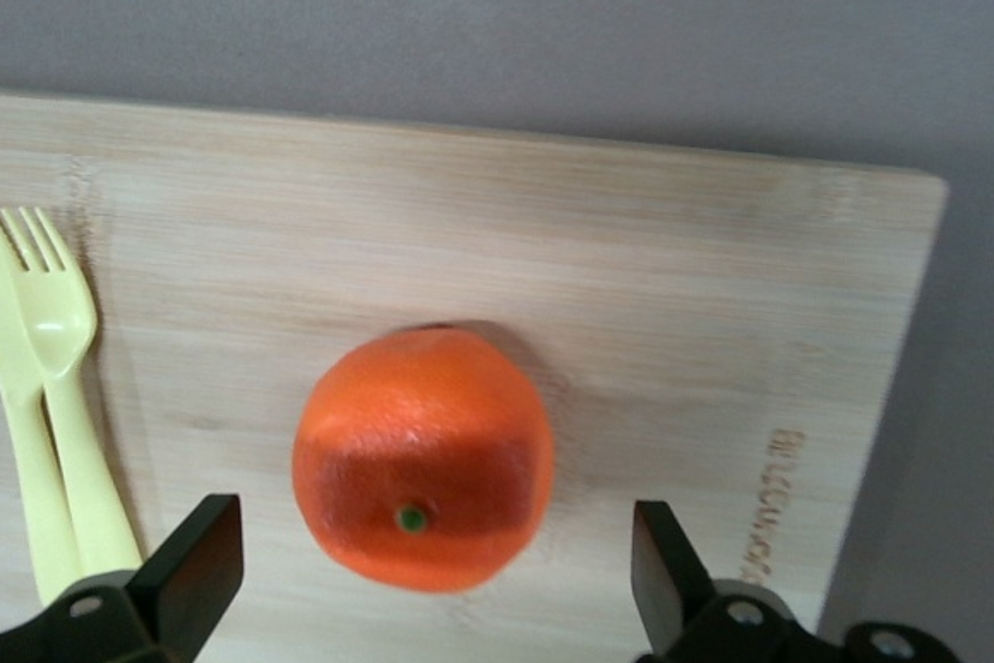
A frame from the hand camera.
Is the board seen at [701, 307] positioned less than 6 cm from the arm's fingertips? Write 1 for yes and 0 for no.

0

Where's the orange seen at [424, 453] relative to you, gripper frame, all three ways?

0.4 cm to the left, 1.9 cm up and 0.5 cm forward to reach the orange seen at [424, 453].

